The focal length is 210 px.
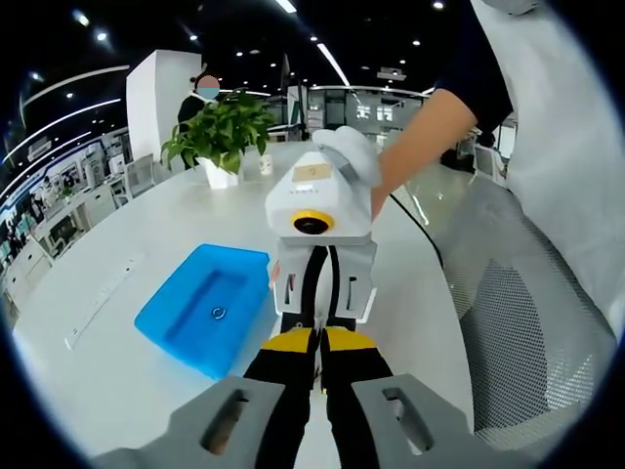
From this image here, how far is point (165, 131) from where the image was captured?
2079 mm

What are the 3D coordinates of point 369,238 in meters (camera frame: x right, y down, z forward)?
(0.041, 0.002, 0.154)

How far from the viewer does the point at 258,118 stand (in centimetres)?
55.8

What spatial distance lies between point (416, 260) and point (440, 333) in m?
0.144

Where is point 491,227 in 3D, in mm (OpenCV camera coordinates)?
(285, -14, 246)

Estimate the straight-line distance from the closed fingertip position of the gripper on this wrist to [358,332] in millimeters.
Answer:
121

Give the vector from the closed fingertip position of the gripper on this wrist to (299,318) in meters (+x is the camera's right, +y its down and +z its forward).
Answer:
(-0.017, 0.007, 0.040)

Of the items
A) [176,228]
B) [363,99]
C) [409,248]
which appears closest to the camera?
[409,248]

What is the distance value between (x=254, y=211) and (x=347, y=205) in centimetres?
40.7

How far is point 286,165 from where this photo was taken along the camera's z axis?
2.917 ft

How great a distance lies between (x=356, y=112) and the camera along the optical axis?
5122mm

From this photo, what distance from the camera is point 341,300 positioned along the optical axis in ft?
0.501

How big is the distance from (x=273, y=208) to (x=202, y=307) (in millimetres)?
207

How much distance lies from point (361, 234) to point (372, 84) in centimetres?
636.3

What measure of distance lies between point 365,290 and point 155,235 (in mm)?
513

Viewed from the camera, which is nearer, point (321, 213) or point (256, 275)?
point (321, 213)

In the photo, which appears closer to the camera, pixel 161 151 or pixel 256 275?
pixel 256 275

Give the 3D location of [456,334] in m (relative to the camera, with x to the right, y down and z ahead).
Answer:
(0.173, 0.122, 0.190)

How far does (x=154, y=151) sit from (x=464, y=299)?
11.319ft

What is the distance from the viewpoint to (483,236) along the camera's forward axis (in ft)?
0.842

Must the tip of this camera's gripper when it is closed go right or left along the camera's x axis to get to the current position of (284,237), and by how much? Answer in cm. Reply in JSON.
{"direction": "left", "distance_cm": 2.9}

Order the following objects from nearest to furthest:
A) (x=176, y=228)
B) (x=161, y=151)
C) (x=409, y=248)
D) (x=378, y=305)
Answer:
(x=378, y=305)
(x=409, y=248)
(x=176, y=228)
(x=161, y=151)

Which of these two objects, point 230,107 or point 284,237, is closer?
point 284,237

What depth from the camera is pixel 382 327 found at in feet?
0.712

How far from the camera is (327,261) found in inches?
12.79

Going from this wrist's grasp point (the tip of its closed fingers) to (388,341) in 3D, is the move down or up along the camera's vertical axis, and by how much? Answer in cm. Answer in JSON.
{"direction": "down", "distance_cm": 6.0}

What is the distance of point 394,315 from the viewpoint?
231 mm
